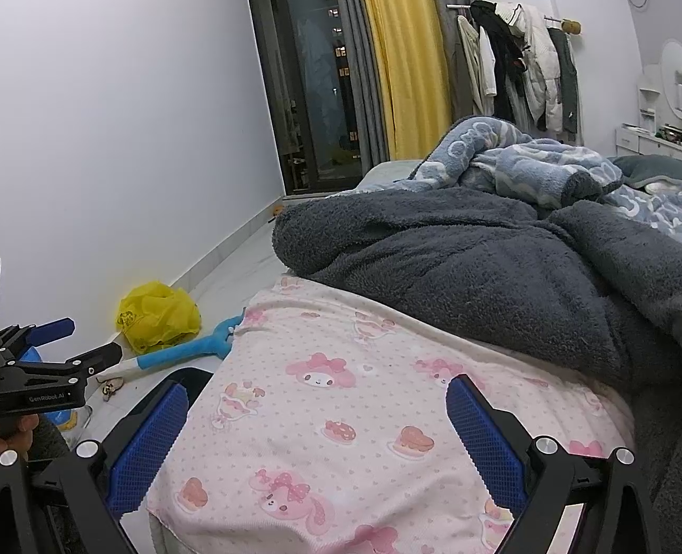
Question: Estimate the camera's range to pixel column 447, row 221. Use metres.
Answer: 0.434 metres

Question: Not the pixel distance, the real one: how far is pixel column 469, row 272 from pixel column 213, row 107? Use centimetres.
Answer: 183.7 centimetres

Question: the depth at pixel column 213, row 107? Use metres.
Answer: 1.612 metres

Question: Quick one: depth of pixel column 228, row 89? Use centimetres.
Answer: 172.8 centimetres

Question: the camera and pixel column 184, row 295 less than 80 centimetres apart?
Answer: no

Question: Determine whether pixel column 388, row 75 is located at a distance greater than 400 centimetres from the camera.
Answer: no

